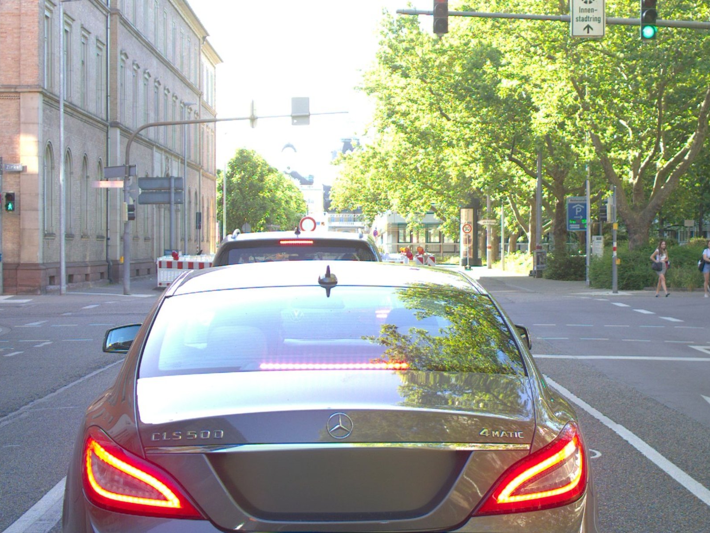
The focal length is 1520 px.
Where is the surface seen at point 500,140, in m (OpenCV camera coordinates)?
(7.37, -6.37, 77.13)

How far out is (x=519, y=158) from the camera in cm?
7254

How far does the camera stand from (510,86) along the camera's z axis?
65450 mm

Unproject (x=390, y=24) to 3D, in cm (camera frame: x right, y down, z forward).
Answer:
(166, -1124, 7102)

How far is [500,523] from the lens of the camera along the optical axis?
4586 mm

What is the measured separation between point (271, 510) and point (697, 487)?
19.0ft

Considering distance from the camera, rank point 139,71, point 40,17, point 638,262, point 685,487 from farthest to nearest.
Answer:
1. point 139,71
2. point 638,262
3. point 40,17
4. point 685,487

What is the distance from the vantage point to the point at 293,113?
47.9 meters

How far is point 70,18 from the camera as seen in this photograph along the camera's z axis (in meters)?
47.0

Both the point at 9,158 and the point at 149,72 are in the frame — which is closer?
the point at 9,158

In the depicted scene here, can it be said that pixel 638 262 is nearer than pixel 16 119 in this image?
No

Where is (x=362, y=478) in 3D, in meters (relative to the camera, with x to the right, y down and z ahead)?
(0.02, 0.63, 4.58)

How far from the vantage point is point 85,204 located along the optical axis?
50.0m

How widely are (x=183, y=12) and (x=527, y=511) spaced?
69.6 meters

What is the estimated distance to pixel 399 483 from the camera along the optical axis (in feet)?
15.2

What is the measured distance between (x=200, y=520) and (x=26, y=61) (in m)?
41.4

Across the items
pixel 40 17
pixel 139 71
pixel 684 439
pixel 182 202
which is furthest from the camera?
pixel 182 202

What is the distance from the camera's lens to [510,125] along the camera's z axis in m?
66.4

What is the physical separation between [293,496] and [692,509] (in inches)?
193

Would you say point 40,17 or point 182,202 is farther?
point 182,202

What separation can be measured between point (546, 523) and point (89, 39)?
47.2m

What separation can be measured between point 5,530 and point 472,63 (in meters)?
59.3

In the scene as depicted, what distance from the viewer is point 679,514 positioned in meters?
8.67
